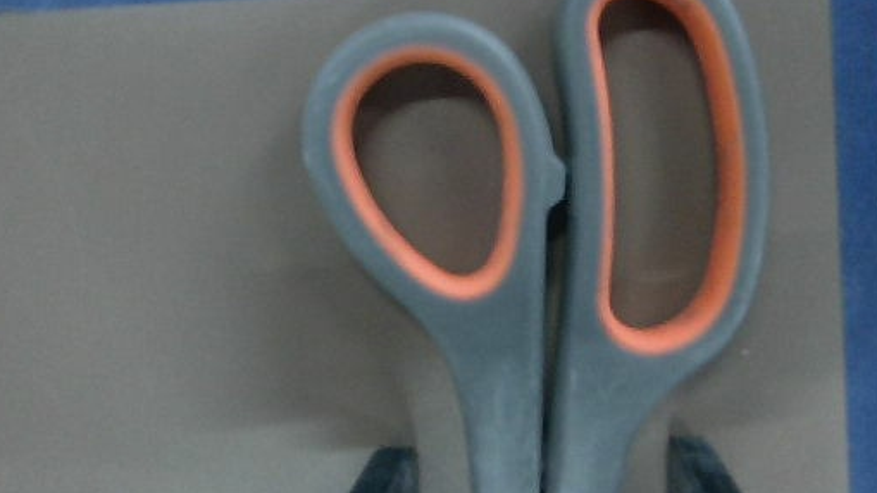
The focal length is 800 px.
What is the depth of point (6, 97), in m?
0.138
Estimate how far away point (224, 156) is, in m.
0.141
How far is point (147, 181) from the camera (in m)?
0.141
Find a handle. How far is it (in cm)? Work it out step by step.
Position in the image: (617, 368)
Endpoints: (571, 250), (760, 255)
Span in the image = sqrt((760 - 571)^2 + (255 - 250)^2) = 189 px
Actual span ≈ 3.5 cm
Distance from the camera = focal length * actual span / span in the image = 800 * 3.5 / 189 = 14.8 cm
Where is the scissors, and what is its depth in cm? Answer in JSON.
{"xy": [545, 468], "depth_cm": 14.3}
